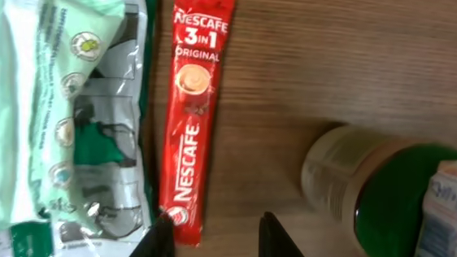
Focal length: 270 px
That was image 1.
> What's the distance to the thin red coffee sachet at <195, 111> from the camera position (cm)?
approx. 15.3 centimetres
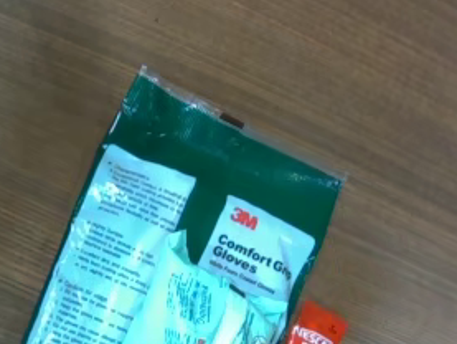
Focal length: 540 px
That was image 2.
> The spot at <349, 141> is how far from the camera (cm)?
approx. 35.8 centimetres
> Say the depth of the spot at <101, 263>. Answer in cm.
approx. 26.8 centimetres
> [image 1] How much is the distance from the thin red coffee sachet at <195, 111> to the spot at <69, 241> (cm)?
approx. 10.7 centimetres
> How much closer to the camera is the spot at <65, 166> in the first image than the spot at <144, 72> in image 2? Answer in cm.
20.2 centimetres
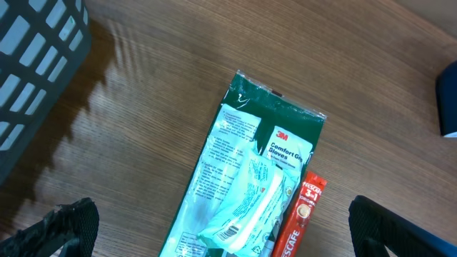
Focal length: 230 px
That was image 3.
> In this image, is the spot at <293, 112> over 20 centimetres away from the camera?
yes
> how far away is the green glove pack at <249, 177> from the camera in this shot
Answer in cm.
approx. 25.2 centimetres
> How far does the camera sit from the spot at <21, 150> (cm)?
approx. 24.7 centimetres
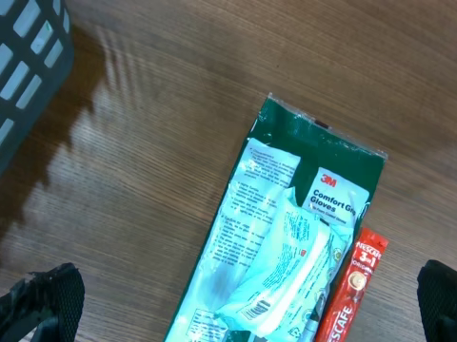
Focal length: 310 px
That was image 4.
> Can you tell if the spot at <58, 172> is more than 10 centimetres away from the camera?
yes
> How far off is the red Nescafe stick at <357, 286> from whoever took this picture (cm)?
approx. 28.2 centimetres
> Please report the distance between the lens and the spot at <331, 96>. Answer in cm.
approx. 31.8 centimetres
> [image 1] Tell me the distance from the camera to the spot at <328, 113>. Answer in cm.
approx. 18.3 centimetres
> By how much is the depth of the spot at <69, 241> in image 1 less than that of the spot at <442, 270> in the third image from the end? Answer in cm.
21.7 centimetres
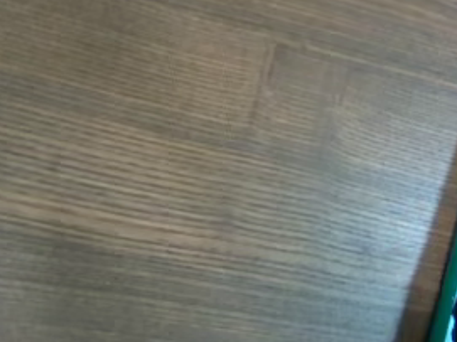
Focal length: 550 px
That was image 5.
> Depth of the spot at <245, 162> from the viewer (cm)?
approx. 23.9 centimetres
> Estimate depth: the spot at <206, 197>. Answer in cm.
approx. 23.4 centimetres
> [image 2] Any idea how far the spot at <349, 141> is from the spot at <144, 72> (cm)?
approx. 13.6 centimetres
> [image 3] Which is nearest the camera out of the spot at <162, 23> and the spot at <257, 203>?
the spot at <257, 203>
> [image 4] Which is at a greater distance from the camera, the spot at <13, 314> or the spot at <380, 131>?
the spot at <380, 131>
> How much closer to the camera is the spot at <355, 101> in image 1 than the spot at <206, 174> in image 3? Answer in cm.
8.6 centimetres
